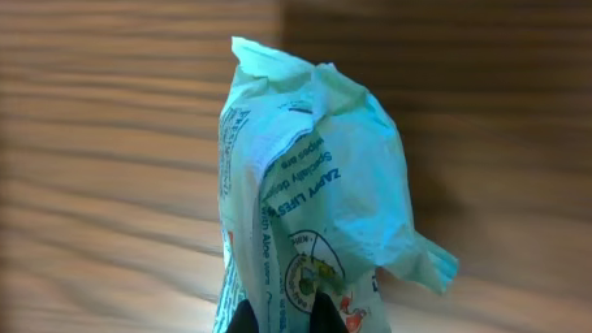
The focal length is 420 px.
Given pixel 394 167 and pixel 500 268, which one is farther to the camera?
pixel 500 268

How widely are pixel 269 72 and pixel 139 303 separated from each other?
10.3cm

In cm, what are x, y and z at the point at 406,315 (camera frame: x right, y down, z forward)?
(3.6, 4.9, 13.9)

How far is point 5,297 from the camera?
0.164 m

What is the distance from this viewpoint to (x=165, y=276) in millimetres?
152

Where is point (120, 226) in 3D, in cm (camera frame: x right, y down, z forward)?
(-6.5, 2.3, 15.3)

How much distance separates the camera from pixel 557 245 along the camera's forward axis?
13.0 centimetres

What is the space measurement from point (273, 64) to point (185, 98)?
1.97 inches

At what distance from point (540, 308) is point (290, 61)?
0.108 metres

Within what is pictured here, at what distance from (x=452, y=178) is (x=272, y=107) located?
0.218 ft

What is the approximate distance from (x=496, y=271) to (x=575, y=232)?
0.083 feet

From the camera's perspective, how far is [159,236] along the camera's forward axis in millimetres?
151

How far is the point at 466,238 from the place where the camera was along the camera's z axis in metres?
0.134

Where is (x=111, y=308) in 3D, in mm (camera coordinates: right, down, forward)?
(-71, 55, 157)

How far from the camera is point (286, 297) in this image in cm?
8.2

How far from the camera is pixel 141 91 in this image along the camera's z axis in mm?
148

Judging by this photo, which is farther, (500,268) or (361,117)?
(500,268)

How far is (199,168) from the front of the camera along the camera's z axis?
0.481ft

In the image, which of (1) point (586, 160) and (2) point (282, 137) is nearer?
(2) point (282, 137)

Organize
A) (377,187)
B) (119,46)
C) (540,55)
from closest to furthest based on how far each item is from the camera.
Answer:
(377,187)
(540,55)
(119,46)

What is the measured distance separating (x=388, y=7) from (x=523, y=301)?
10.1 centimetres

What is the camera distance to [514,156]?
130 mm

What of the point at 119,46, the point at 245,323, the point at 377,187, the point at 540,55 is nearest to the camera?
the point at 245,323
